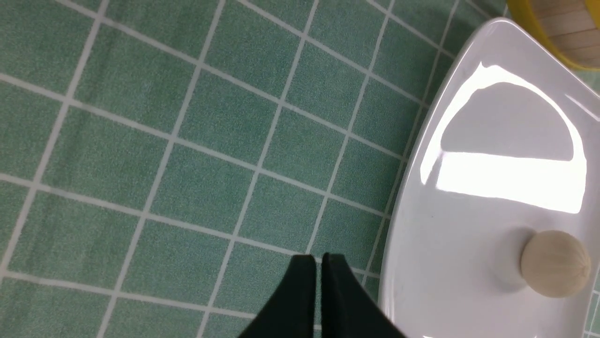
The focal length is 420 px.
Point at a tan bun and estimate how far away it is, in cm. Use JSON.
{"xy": [555, 262], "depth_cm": 31.5}
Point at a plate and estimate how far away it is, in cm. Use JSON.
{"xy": [459, 226], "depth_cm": 29.7}
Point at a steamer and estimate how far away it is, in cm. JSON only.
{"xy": [558, 28], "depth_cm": 29.9}
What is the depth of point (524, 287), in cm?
34.3
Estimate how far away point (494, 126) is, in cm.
30.7
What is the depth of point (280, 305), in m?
0.086
